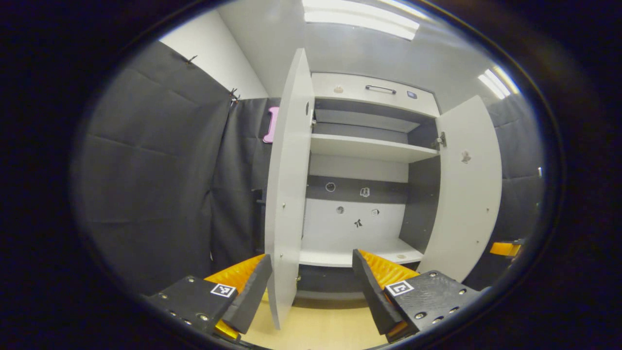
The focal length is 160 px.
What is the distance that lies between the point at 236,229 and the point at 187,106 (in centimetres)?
105.1

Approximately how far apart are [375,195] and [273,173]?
0.638 m

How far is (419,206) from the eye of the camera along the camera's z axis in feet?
1.824

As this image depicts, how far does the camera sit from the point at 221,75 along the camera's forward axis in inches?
53.34

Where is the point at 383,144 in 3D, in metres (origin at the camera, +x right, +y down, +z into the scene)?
(0.246, -0.124, 0.461)

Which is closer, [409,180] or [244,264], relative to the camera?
[244,264]

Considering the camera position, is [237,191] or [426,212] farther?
[237,191]

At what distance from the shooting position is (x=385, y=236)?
70.0 cm

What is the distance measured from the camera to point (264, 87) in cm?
234.1

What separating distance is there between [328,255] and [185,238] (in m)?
0.925

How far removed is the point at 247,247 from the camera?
77.9cm

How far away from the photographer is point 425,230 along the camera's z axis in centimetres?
46.5

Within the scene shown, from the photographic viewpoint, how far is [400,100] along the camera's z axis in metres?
0.457

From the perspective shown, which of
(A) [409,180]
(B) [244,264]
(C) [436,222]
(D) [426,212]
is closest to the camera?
(B) [244,264]

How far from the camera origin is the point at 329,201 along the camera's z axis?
735mm

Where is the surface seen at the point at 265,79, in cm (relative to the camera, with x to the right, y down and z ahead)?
(-77.1, -194.2, 213.1)

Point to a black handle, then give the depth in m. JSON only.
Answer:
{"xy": [379, 89], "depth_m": 0.468}

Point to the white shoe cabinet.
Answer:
(364, 146)

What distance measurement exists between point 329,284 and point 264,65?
3041mm
